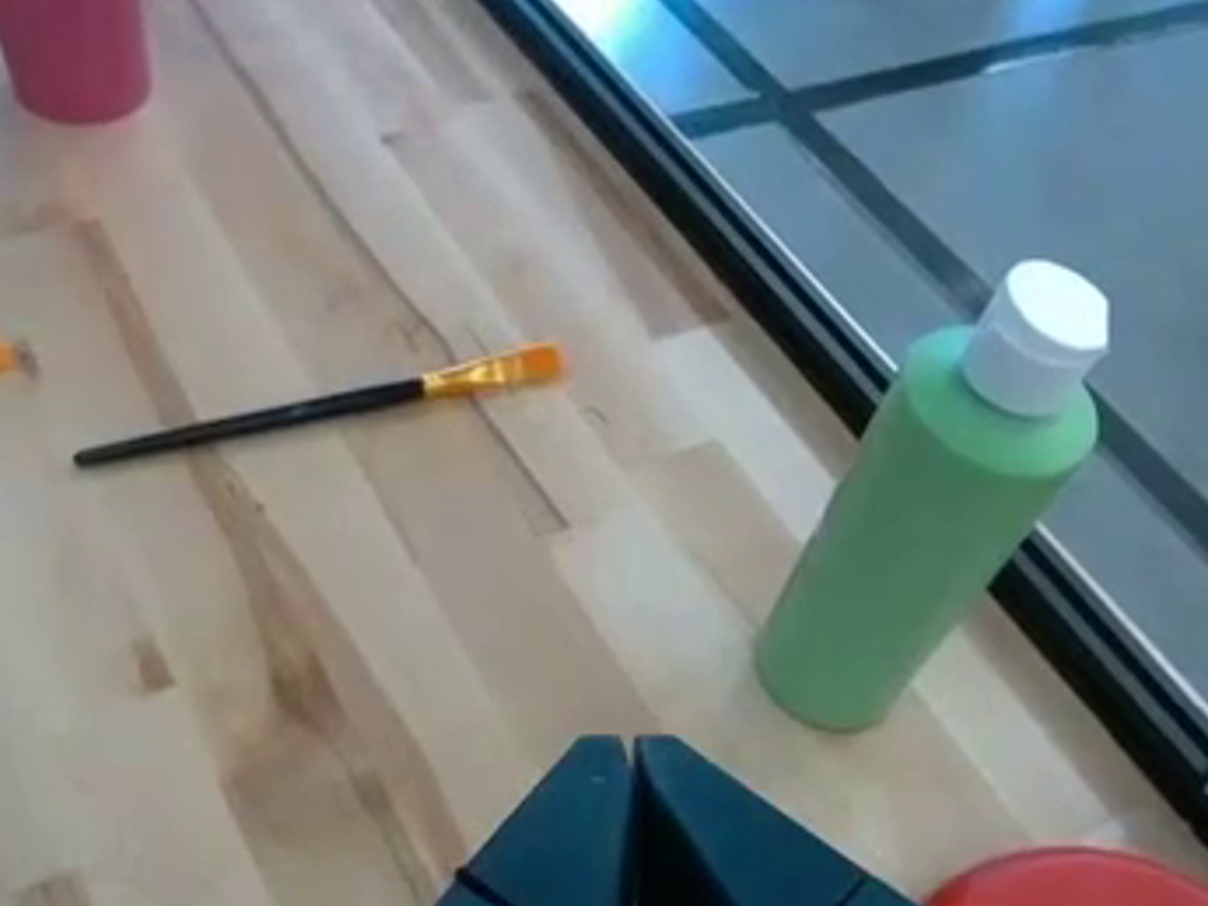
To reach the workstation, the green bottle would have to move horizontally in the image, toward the left.
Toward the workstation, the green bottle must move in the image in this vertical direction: down.
